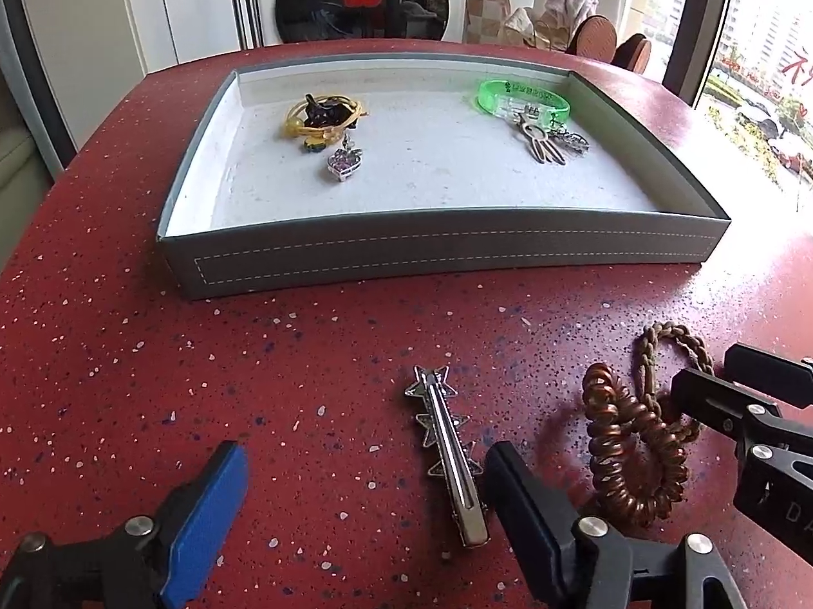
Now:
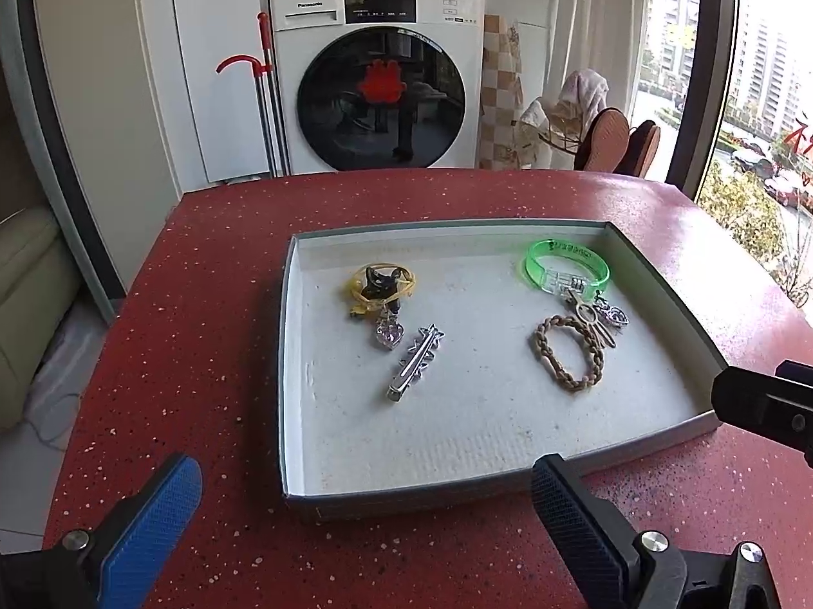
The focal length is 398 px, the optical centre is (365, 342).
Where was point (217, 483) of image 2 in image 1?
[119, 277]
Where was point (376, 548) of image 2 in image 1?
[268, 323]
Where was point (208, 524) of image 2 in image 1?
[101, 316]
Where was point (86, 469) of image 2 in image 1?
[10, 295]
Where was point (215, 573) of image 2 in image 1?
[96, 365]
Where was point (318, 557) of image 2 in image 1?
[201, 336]
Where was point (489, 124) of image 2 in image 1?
[475, 33]
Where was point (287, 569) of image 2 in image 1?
[166, 351]
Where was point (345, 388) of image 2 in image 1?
[263, 181]
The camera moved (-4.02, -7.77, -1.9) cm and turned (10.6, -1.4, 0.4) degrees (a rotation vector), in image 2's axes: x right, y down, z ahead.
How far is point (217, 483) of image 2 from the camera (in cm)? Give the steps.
In image 1: (119, 277)
Lens distortion: too large to triangulate
Estimated depth ≈ 20.0 cm
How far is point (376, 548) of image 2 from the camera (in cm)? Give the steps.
In image 1: (268, 323)
Lens distortion: too large to triangulate
Estimated depth ≈ 17.3 cm
